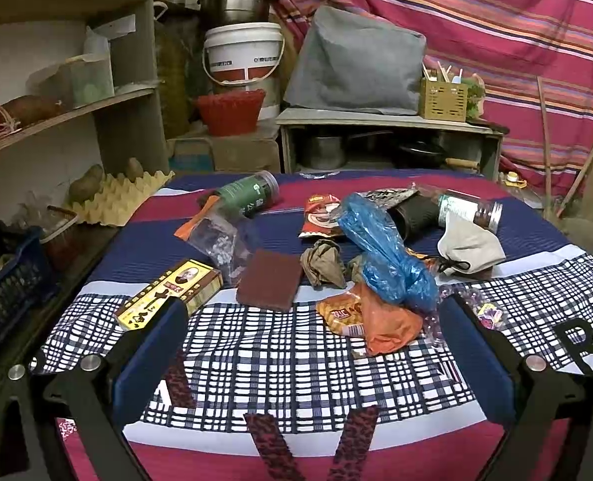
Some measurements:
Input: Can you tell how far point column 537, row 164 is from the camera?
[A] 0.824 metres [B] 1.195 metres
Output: [B]
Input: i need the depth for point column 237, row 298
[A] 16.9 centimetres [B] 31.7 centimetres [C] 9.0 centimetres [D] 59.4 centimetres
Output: [B]
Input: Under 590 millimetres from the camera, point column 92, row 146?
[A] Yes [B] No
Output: [B]
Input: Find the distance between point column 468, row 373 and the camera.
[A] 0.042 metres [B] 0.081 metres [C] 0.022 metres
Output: [B]
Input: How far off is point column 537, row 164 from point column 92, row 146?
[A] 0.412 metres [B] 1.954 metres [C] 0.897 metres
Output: [B]
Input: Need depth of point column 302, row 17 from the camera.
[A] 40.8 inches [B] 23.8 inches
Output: [A]
